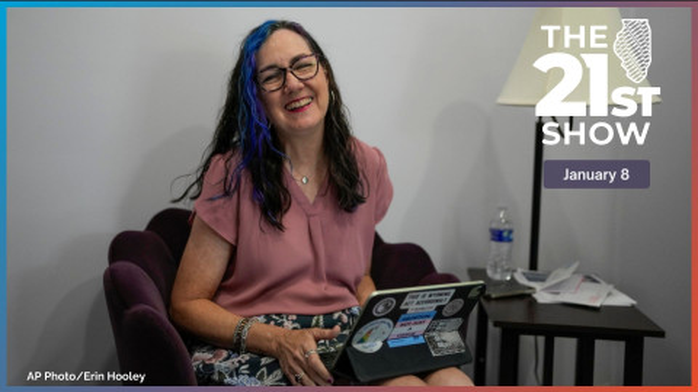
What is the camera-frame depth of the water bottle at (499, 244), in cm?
199.8
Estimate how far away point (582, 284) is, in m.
1.868
